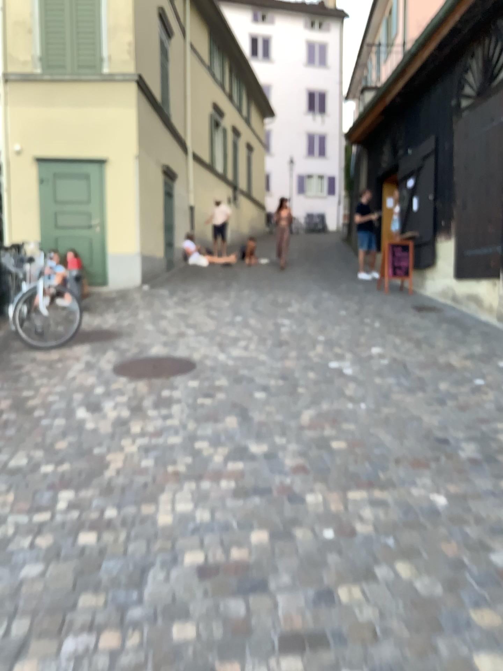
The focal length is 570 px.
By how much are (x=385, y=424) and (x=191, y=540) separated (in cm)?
181

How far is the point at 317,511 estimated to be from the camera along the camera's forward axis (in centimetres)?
262

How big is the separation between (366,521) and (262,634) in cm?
85

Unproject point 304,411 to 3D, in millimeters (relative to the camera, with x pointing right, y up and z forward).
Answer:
(379, -591, 4023)

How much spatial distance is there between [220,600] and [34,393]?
2863 mm

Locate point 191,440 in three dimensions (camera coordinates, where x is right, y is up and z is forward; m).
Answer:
(-0.36, -0.69, 3.48)

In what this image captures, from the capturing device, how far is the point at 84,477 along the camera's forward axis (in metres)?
2.98

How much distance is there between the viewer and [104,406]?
13.5ft

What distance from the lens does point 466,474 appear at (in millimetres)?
3023

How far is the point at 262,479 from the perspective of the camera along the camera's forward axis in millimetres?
2943

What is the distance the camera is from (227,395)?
4.38 m

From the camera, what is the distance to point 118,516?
2.58 meters

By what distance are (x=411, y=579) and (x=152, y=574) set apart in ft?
3.22

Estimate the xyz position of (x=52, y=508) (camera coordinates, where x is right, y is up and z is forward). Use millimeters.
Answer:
(-929, -846, 2660)

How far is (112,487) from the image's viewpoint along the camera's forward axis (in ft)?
9.38

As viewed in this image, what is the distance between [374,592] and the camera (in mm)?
2061

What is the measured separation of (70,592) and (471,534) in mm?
1649
